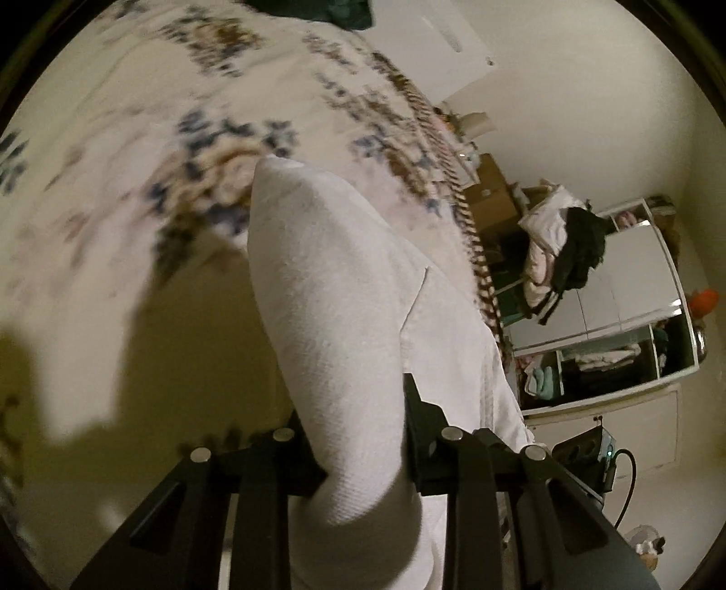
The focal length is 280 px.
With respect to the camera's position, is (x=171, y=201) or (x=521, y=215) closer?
(x=171, y=201)

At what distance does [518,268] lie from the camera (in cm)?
173.7

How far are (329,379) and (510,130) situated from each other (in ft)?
7.019

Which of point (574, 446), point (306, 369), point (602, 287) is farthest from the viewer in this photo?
point (602, 287)

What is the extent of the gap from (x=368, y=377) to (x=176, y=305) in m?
0.183

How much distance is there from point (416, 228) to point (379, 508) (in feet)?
1.667

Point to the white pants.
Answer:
(345, 291)

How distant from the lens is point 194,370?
18.3 centimetres

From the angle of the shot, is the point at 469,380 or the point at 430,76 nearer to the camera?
the point at 469,380

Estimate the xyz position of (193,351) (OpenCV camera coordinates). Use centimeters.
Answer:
(-13.3, 3.4, 18.6)

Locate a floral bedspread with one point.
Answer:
(114, 150)

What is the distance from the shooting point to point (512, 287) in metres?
1.826

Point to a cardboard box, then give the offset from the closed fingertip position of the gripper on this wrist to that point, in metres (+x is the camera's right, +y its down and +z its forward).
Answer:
(490, 191), offset (0.856, -0.823, 1.486)

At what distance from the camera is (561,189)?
1449 millimetres

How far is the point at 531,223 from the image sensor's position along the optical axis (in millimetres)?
1524

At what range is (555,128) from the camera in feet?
4.307

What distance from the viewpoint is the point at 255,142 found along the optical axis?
28.8cm

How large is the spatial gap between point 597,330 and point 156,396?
2.909 meters

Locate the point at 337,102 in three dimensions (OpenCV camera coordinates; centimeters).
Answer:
(-5.4, -42.7, 46.2)

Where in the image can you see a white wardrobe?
(626, 291)

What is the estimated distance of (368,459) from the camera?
0.071 meters
